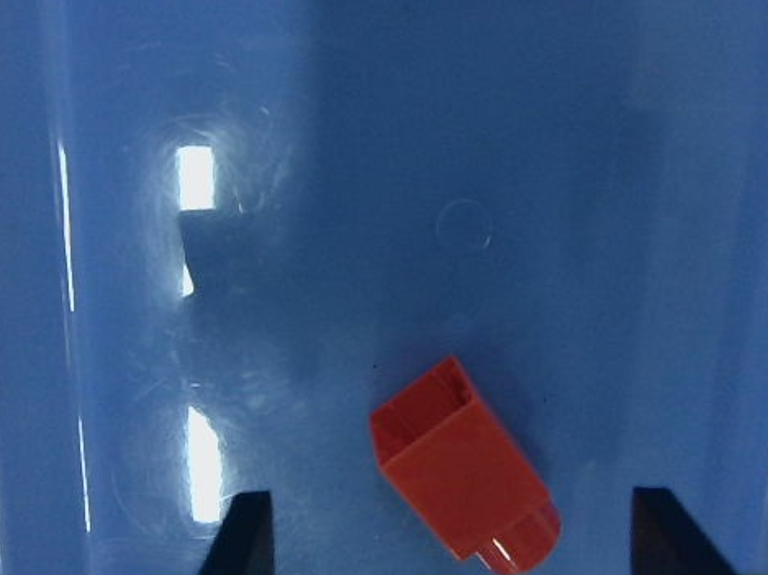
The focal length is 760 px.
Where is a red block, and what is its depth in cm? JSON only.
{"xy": [459, 469], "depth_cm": 19.7}
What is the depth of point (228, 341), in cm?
21.2
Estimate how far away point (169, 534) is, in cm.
22.3
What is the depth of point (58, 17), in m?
0.185
